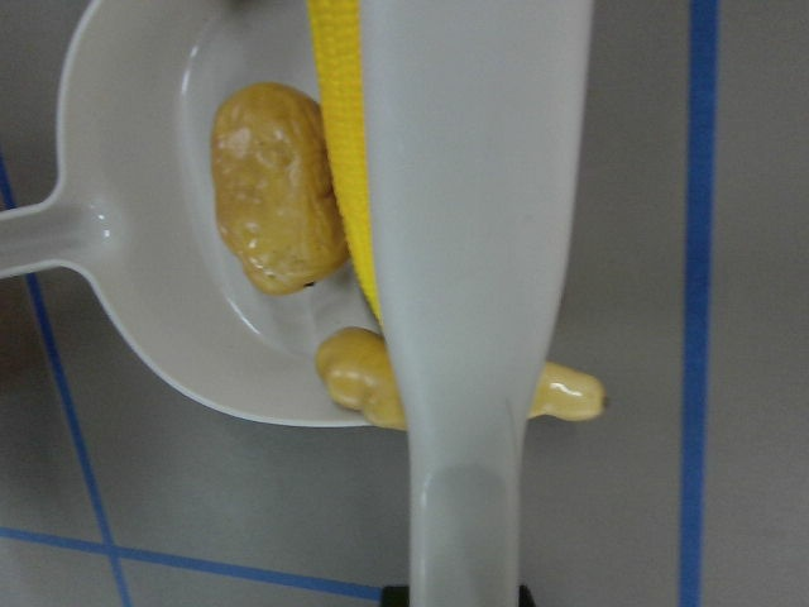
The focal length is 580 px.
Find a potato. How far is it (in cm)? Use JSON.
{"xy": [279, 221], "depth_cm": 24.3}
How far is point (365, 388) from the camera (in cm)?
25.5
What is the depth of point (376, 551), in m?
0.346
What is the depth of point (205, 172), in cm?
31.0
